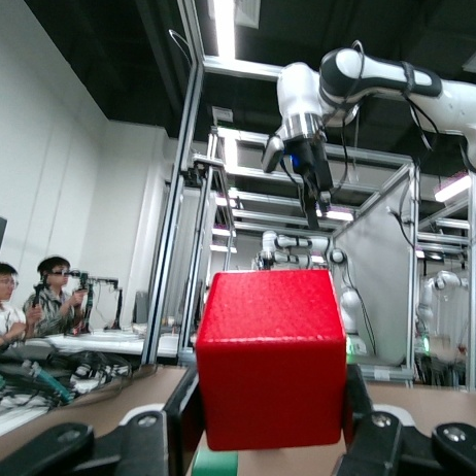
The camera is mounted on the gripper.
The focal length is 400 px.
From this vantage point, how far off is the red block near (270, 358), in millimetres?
131
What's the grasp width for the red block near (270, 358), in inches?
1.9
